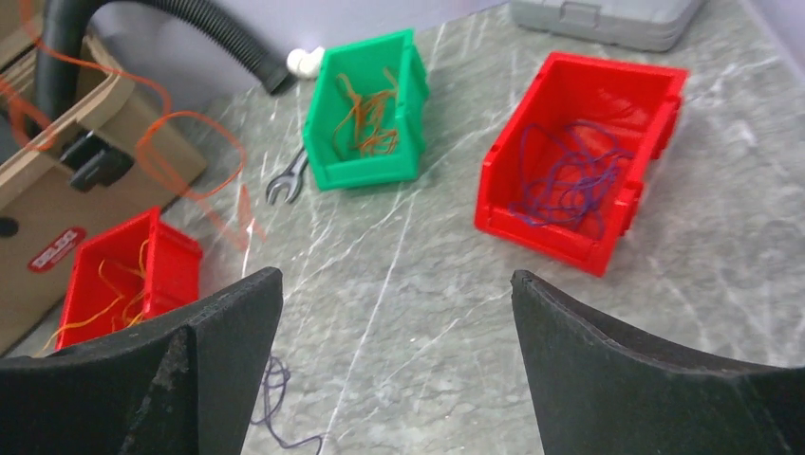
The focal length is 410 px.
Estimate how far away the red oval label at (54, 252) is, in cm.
49.8
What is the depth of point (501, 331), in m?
0.361
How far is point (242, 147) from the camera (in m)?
0.613
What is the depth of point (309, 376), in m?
0.400
